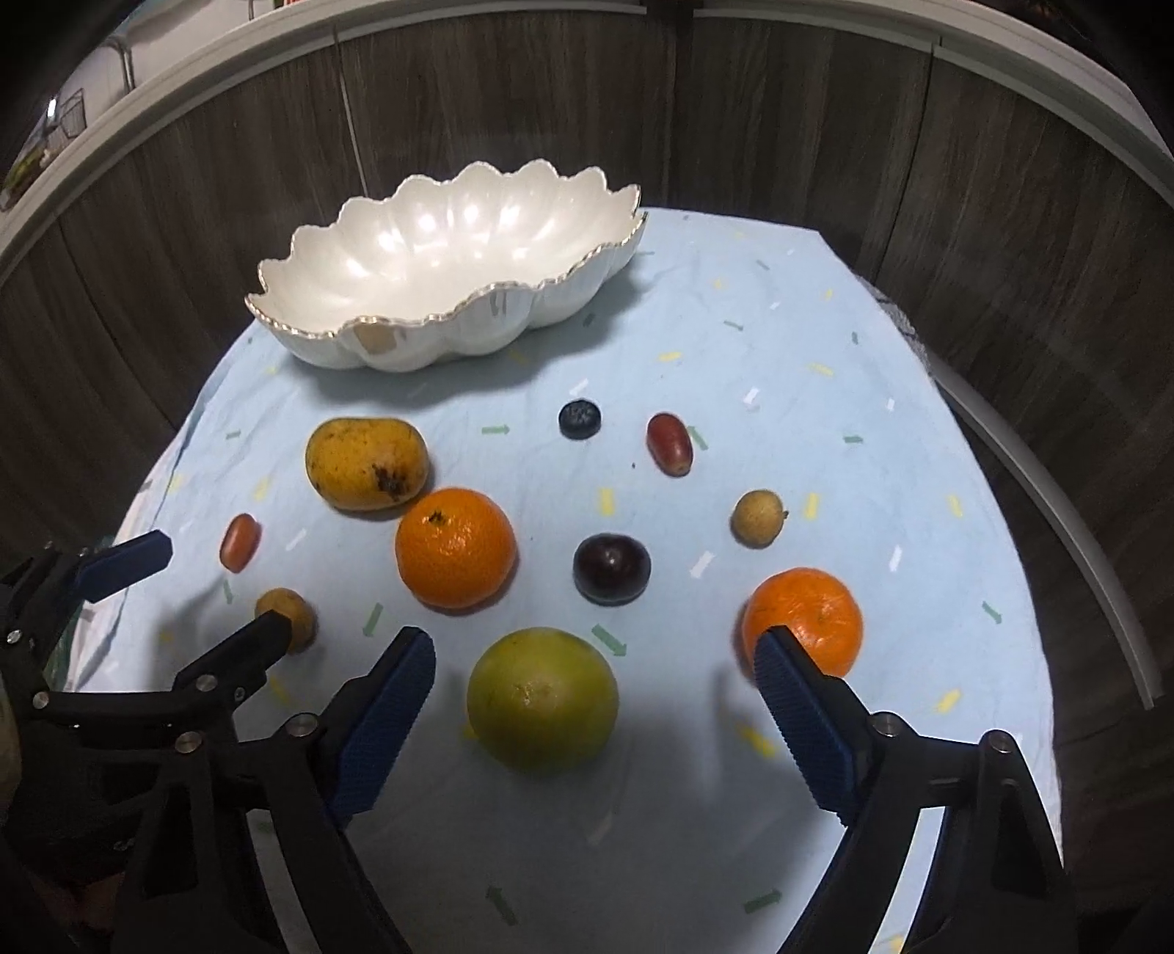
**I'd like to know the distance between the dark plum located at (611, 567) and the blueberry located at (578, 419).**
8.7 cm

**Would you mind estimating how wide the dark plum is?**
2.9 cm

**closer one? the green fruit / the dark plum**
the green fruit

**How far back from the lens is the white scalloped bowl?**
33.8 cm

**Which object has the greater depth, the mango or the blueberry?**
the blueberry

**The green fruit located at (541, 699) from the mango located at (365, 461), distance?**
12.5 cm

